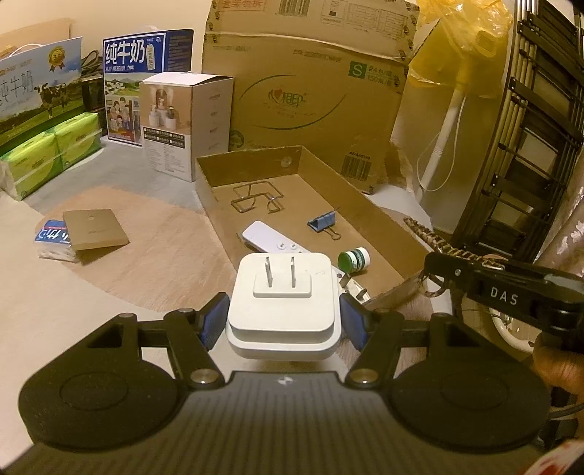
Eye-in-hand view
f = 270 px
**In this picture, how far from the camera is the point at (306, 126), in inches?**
Looks like 19.3 inches.

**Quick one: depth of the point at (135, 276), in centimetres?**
Roughly 29.8 centimetres.

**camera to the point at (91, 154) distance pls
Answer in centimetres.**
51.4 centimetres from the camera.

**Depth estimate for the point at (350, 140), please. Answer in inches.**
Approximately 18.9 inches.

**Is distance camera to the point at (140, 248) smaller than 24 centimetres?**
no

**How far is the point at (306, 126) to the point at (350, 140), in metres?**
That's roughly 0.088 metres.

